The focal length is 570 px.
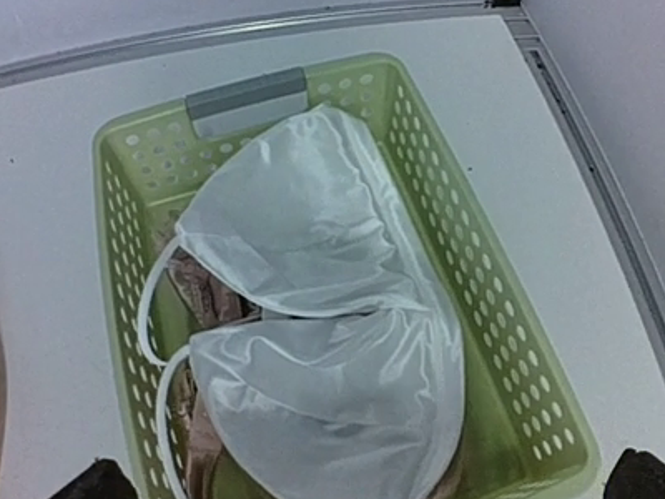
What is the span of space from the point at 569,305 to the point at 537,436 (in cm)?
10.7

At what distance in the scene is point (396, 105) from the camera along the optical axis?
37.8 cm

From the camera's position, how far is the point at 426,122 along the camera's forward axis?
0.33 meters

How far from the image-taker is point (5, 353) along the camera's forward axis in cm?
35.5

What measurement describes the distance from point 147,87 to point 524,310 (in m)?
0.37

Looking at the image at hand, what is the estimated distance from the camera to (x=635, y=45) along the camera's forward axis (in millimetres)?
370

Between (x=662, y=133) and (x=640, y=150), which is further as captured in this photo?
(x=640, y=150)

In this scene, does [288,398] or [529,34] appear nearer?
[288,398]

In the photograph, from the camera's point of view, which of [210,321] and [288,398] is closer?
[288,398]

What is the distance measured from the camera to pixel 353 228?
0.35 metres

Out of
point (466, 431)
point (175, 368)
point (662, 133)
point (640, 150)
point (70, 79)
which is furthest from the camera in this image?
point (70, 79)

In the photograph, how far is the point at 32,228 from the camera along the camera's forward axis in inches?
15.91

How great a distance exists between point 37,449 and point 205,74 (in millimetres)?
332

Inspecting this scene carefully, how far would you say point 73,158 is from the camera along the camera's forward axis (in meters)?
0.44

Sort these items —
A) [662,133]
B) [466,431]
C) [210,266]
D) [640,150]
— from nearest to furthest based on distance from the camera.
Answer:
[210,266]
[466,431]
[662,133]
[640,150]

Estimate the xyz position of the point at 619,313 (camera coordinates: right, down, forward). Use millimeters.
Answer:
(193, 46, 353)

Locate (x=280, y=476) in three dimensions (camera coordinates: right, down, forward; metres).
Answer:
(-0.026, 0.108, 0.257)

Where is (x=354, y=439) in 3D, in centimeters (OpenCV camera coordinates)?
(1.1, 9.8, 28.3)

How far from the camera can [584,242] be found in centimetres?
38.3

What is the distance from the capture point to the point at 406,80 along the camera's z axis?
35.1 cm

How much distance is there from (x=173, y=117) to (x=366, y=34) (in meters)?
0.23

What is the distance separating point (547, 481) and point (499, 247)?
12.4 cm

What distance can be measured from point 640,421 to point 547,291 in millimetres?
108
